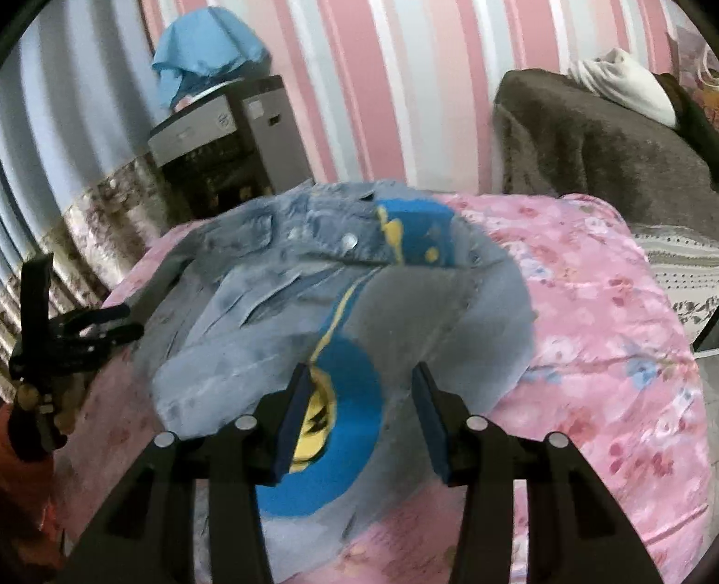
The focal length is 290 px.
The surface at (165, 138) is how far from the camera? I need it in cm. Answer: About 57.7 cm from the camera.
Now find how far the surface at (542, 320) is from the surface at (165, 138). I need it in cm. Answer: Around 92.0 cm.
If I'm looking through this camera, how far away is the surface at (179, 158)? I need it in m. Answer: It's about 0.623 m away.
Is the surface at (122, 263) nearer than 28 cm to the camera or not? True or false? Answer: False.
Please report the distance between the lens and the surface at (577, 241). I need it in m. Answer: It's roughly 0.271 m from the lens.
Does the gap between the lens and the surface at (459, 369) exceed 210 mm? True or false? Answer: False.
